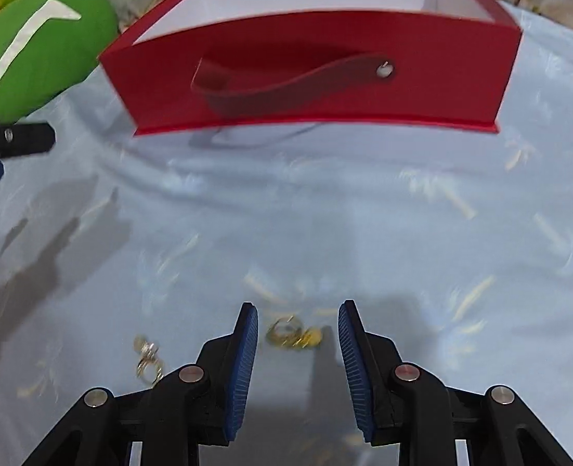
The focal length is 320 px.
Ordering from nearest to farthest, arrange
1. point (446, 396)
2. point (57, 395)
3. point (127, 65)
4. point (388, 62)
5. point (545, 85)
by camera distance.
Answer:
point (446, 396)
point (57, 395)
point (388, 62)
point (127, 65)
point (545, 85)

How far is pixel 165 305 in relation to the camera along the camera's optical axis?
16.3 centimetres

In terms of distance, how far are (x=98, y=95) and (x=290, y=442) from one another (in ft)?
1.53

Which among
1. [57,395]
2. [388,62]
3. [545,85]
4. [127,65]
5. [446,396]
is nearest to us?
[446,396]

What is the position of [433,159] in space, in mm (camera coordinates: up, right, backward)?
(51, 101, -201)

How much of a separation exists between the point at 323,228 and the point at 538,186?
15.9cm

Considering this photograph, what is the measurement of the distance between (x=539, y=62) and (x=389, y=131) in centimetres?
26.6

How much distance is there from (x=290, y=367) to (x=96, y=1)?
0.72 m

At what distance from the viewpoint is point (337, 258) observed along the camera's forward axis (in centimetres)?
16.6

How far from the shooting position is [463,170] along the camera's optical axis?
0.19m

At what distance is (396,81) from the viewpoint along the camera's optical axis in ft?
0.66

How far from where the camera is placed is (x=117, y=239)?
0.20m

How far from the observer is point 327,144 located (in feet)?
0.73

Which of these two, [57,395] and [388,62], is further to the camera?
[388,62]

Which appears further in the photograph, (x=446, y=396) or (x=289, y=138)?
(x=289, y=138)

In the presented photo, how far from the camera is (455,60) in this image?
0.17 m

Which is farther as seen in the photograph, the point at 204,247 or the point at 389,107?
the point at 389,107

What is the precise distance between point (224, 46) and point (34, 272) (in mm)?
220

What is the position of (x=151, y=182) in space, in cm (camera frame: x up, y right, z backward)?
(3.8, -10.2, -22.7)

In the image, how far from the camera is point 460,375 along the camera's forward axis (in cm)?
11.9

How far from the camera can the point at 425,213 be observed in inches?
6.89

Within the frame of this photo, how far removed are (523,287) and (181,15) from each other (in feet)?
1.41

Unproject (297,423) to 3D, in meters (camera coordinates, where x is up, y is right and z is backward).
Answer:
(-0.080, 0.004, -0.119)
